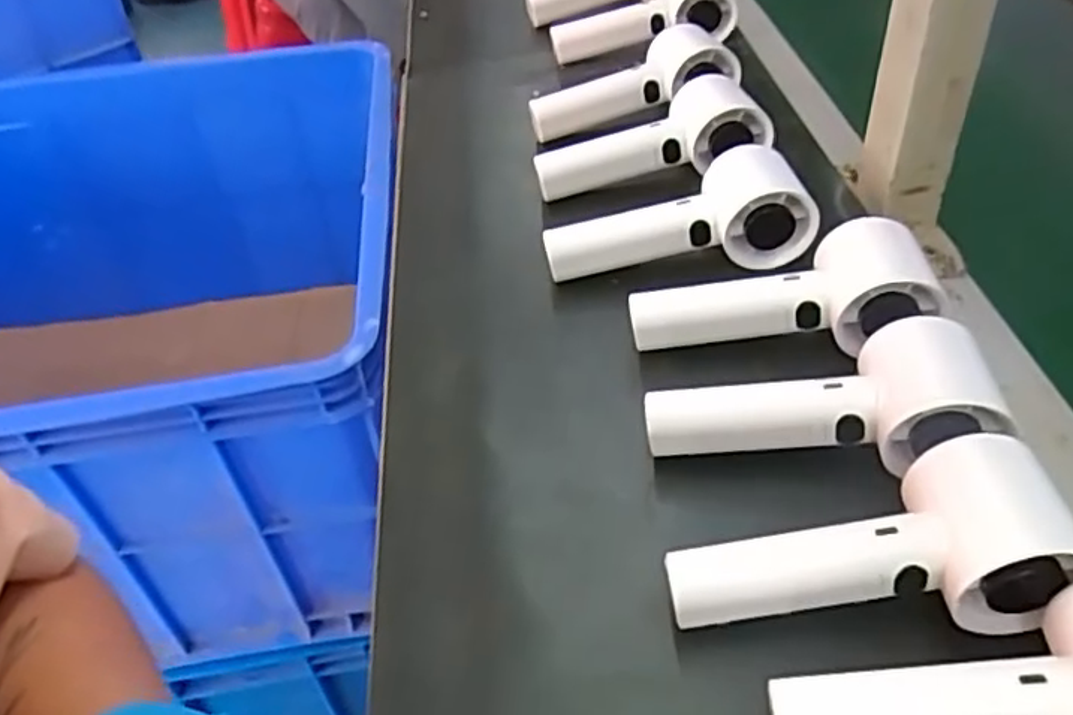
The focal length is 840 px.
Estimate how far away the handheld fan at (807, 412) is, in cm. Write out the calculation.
Opposite edges: (654, 457), (984, 360)
Real size ≈ 16.1 cm
Size in the image = √((984 − 654)² + (457 − 360)²) = 344 px
Distance from the camera = focal length × real size / size in the image = 840 × 16.1 / 344 = 39.3 cm
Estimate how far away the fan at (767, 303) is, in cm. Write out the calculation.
Opposite edges: (640, 351), (925, 255)
Real size ≈ 16.2 cm
Size in the image = √((925 − 640)² + (351 − 255)²) = 301 px
Distance from the camera = focal length × real size / size in the image = 840 × 16.2 / 301 = 45.2 cm
